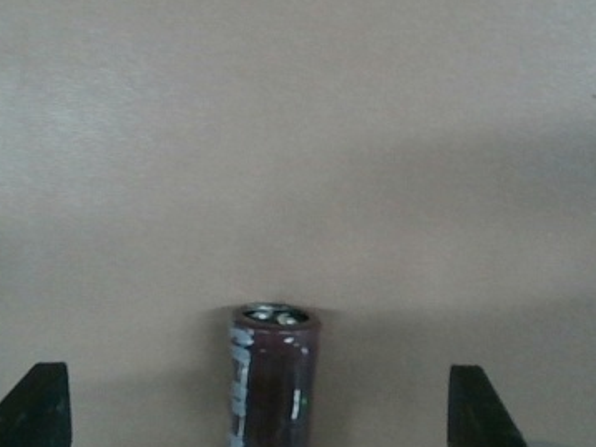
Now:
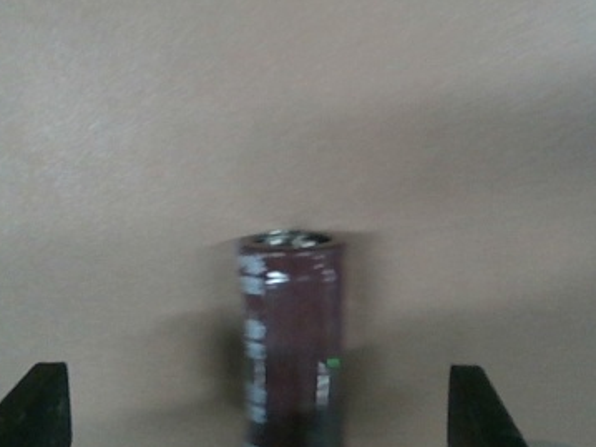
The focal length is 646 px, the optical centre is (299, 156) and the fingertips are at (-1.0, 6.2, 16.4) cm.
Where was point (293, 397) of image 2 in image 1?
out of view
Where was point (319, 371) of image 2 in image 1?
[290, 429]
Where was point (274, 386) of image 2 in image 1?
[251, 439]
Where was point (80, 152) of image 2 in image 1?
[101, 222]
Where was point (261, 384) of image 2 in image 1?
[240, 436]
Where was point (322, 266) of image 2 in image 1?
[300, 345]
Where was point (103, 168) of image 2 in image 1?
[120, 237]
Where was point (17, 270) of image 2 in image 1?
[38, 316]
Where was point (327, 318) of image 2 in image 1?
[302, 386]
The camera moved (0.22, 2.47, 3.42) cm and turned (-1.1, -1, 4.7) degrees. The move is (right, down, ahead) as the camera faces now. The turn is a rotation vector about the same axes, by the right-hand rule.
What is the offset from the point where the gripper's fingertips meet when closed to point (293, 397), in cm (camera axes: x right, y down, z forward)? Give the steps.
Same point in image 1: out of view, so can't triangulate
Depth ≈ 16.2 cm
Right of the camera = (x − centre x) × depth ÷ focal length = (293 − 299) × 16.2 ÷ 646 = -0.2 cm
Down from the camera = (y − centre y) × depth ÷ focal length = (397 − 156) × 16.2 ÷ 646 = 6.0 cm
From the fingertips = (right, down, depth) − fingertips = (-0.2, 6.0, 16.2) − (-1.0, 6.2, 16.4) = (0.8, -0.2, -0.2) cm
If I closed now, would that point be between the fingertips? yes
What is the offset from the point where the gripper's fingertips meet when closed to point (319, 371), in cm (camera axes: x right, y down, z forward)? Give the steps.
Same point in image 1: (290, 429)
Lens distortion: small
Corrected for the turn = (290, 429) rotated by (1.1, 1, -4.7) degrees = (323, 414)
Parallax in y = 414 − 371 = 43 px
Pixels from centre = 414 − 156 = 258 px
Depth = (focal length × move down − pixels from centre × move ahead) ÷ parallax = (646 × 2.47 − 258 × 3.42) ÷ 43 = (1595.62 − 882.36) ÷ 43 = 713.26 ÷ 43 = 16.6 cm
Right of the camera = (x − centre x) × depth ÷ focal length = (319 − 299) × 16.6 ÷ 646 = 0.5 cm
Down from the camera = (y − centre y) × depth ÷ focal length = (371 − 156) × 16.6 ÷ 646 = 5.5 cm
From the fingertips = (right, down, depth) − fingertips = (0.5, 5.5, 16.6) − (-1.0, 6.2, 16.4) = (1.5, -0.7, 0.2) cm
If I closed now, would that point be between the fingertips? yes
